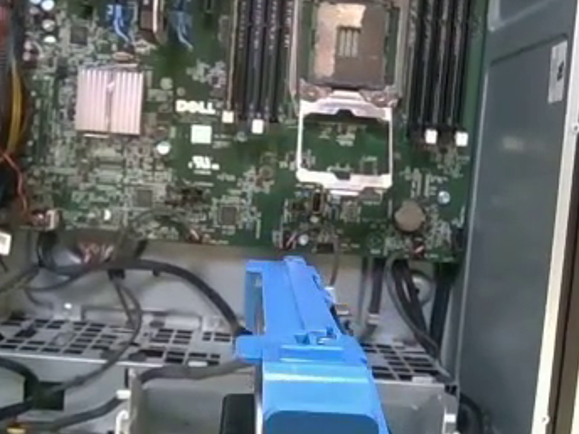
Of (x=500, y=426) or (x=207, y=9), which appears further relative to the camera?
(x=207, y=9)

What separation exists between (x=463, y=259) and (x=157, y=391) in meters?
0.233

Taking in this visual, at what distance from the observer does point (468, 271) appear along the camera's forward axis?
0.468 m

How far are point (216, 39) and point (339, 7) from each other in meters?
0.085

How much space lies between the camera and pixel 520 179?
0.386 meters

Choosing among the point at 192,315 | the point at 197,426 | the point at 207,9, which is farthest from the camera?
the point at 192,315

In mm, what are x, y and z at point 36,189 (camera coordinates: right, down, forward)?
(-174, -19, 448)

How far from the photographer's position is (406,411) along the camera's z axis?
386 mm

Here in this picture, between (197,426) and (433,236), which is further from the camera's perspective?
(433,236)

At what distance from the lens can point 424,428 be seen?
36.5 cm

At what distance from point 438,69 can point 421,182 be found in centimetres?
7.7

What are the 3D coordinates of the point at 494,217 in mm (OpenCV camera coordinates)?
(128, 1, 427)

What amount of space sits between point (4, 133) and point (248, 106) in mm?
158

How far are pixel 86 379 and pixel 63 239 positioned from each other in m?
0.116

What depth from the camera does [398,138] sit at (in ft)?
1.521

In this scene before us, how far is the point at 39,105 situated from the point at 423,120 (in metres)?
0.261

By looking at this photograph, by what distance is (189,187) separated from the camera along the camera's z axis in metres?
0.454

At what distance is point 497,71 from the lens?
44.6 cm

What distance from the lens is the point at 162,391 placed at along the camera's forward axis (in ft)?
1.191

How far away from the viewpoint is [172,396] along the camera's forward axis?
36.7cm

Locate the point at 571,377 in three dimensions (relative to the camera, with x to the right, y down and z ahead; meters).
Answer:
(0.134, 0.077, 0.326)

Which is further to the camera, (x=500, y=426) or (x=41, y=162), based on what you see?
(x=41, y=162)

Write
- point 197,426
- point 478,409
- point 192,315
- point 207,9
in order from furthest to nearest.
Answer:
point 192,315 → point 207,9 → point 478,409 → point 197,426
